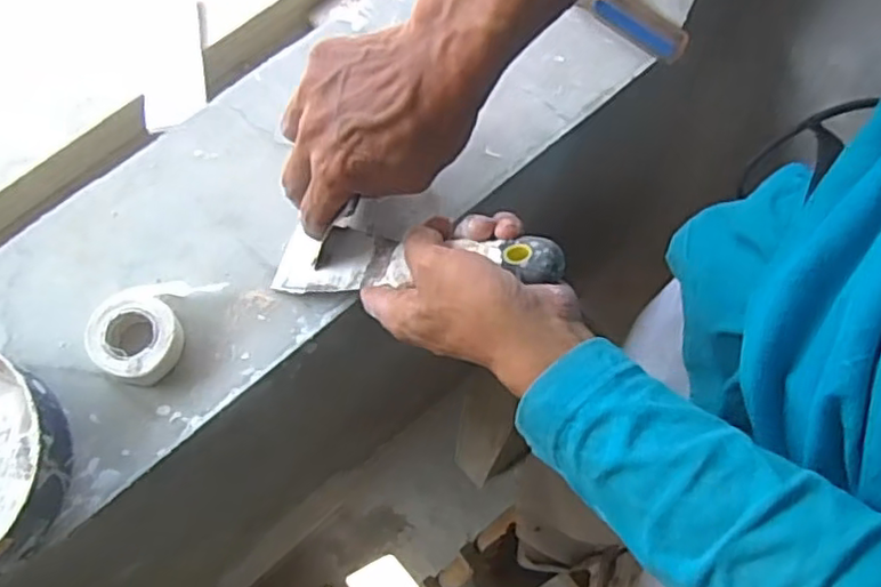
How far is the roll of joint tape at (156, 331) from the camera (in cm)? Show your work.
Endpoints: (89, 359), (226, 285)
True size ≈ 9.5 cm
Apparent size = √((226 - 89)² + (359 - 285)²) = 156 px
Focal length ≈ 730 px
Distance from the camera = focal length · true size / apparent size = 730 · 9.5 / 156 = 44.5 cm
